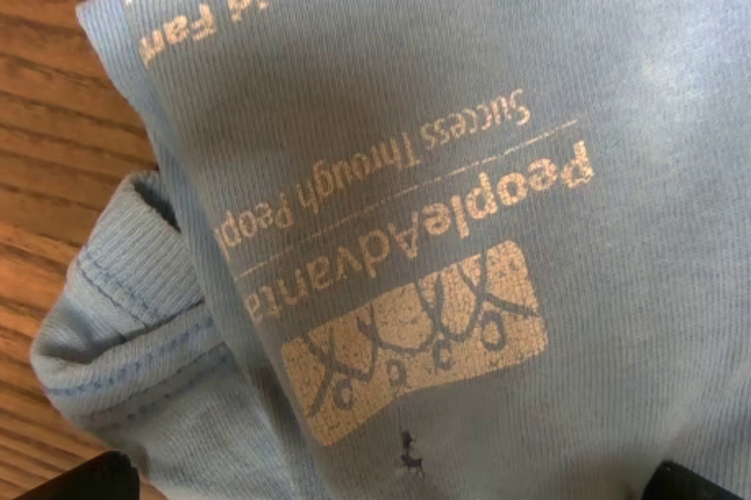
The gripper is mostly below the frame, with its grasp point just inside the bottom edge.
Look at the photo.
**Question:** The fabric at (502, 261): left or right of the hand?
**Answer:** right

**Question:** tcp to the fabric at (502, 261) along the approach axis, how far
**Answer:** 0.6 cm

